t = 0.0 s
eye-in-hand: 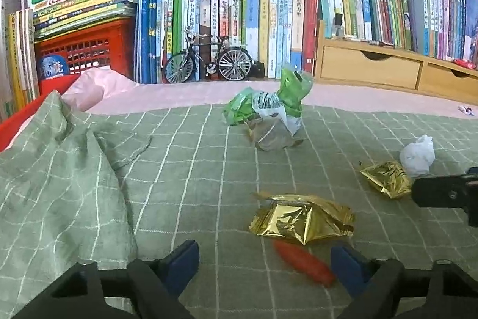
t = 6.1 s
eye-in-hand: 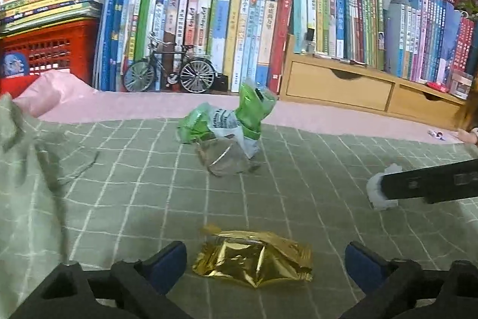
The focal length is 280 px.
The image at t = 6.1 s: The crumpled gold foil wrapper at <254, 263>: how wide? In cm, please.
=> 3.3
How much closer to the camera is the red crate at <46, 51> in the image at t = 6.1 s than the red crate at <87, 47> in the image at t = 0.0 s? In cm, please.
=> 6.4
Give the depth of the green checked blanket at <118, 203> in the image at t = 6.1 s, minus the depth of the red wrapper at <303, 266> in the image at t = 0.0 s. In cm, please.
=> 3.3
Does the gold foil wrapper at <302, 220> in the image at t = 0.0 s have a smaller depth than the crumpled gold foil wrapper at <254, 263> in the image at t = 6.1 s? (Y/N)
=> N
